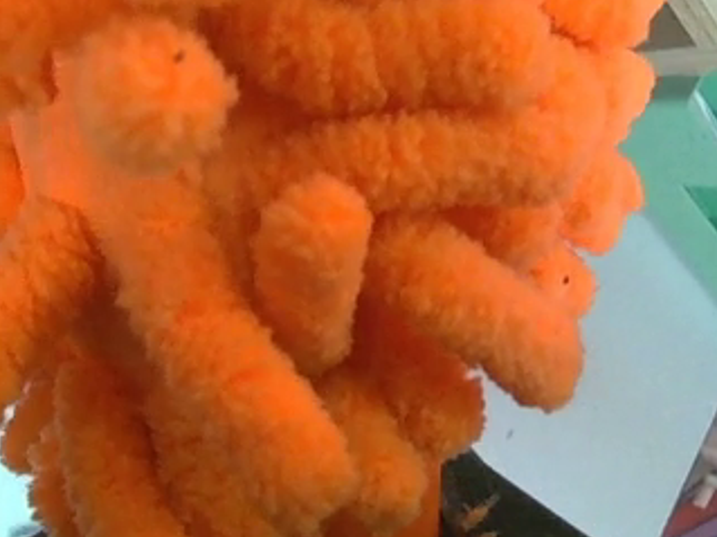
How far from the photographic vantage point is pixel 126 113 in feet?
0.202

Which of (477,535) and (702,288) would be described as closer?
(477,535)

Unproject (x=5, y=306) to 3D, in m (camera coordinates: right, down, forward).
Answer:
(-0.028, 0.003, 0.071)

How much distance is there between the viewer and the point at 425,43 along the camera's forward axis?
2.88 inches

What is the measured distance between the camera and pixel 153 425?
7.8 centimetres

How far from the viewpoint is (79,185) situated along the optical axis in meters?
0.074

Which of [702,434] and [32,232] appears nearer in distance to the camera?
[32,232]

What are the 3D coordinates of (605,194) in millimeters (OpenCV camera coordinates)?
(27, -8, 98)

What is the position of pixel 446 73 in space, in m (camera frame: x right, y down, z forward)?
(0.007, -0.016, 0.074)

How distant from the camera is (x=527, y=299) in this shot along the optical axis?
0.081 metres

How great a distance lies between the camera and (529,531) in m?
0.086

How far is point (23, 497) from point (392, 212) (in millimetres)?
370

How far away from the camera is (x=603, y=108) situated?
3.30 inches

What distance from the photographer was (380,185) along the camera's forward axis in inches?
2.94

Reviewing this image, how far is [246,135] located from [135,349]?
0.021 m

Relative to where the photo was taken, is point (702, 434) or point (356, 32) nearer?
point (356, 32)

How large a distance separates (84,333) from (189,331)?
1.4 centimetres

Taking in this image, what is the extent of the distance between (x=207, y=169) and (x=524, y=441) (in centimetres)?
54.5

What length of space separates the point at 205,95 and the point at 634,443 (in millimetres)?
652

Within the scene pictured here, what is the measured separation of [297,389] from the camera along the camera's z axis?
7.0 centimetres

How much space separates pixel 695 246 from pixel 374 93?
617mm
